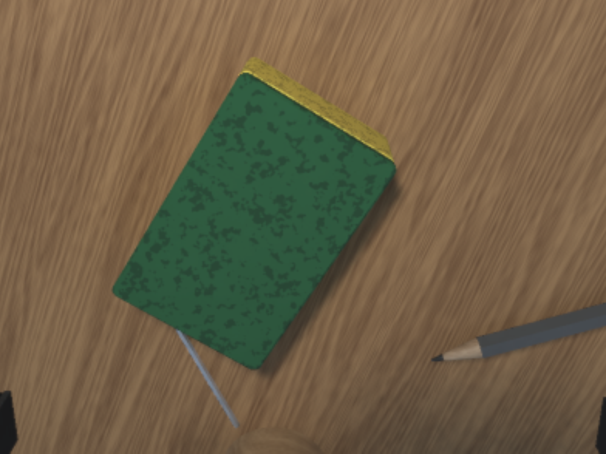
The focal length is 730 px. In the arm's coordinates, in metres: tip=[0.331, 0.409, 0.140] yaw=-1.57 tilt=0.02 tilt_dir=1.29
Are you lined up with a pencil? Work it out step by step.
Pencil: at (597, 315)
Where the gripper would land: (315, 155)
Gap right in the picture ~ 0.124 m
Gap up in the picture ~ -0.081 m
Picture right, in the arm's axes = (cos(yaw), sin(yaw)) = (cos(-1.57), sin(-1.57)) = (0.001, -1.000)
Picture up, in the arm's axes = (-sin(yaw), cos(yaw)) = (1.000, 0.001)
Move = gap right * picture right + gap up * picture up = 0.124 * (0.001, -1.000) + (-0.081) * (1.000, 0.001) = (-0.081, -0.124) m
Goal = tip + move = (0.331, 0.409) + (-0.081, -0.124) = (0.250, 0.285) m
Distance to move = sqrt((-0.081)**2 + (-0.124)**2) = 0.148 m
Lined up (within 0.02 m)? 0.148 >= 0.02, so no
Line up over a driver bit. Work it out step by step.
Driver bit: at (207, 379)
Where the gripper would land: (315, 155)
Gap right in the picture ~ -0.049 m
Gap up in the picture ~ -0.122 m
Picture right, in the arm's axes = (cos(yaw), sin(yaw)) = (cos(-1.57), sin(-1.57)) = (0.001, -1.000)
Picture up, in the arm's axes = (-sin(yaw), cos(yaw)) = (1.000, 0.001)
Move = gap right * picture right + gap up * picture up = -0.049 * (0.001, -1.000) + (-0.122) * (1.000, 0.001) = (-0.122, 0.049) m
Goal = tip + move = (0.331, 0.409) + (-0.122, 0.049) = (0.209, 0.458) m
Distance to move = sqrt((-0.122)**2 + 0.049**2) = 0.131 m
Lined up to begin with (within 0.02 m)? 0.131 >= 0.02, so no
